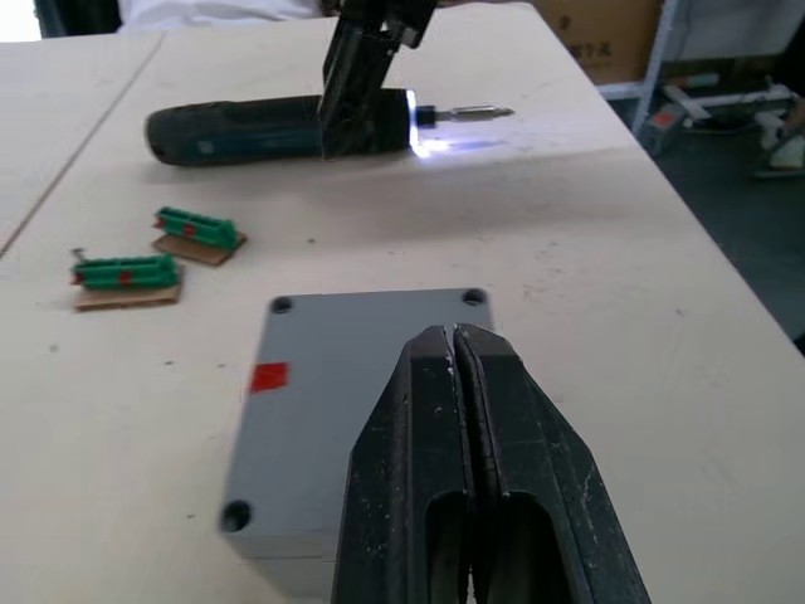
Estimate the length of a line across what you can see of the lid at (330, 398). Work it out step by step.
Actual size ≈ 8.6 cm
Opposite edges: (239, 552), (395, 291)
Size in pixels = sqrt((395 - 239)^2 + (552 - 291)^2) = 304 px
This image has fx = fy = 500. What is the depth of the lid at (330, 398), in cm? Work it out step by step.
Distance = focal length * actual size / size in pixels = 500 * 8.6 / 304 = 14.1 cm
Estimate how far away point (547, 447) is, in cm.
6.4
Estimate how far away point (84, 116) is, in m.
0.400
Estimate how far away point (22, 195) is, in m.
0.321
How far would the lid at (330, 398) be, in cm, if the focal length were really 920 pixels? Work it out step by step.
Distance = focal length * actual size / size in pixels = 920 * 8.6 / 304 = 26.0 cm
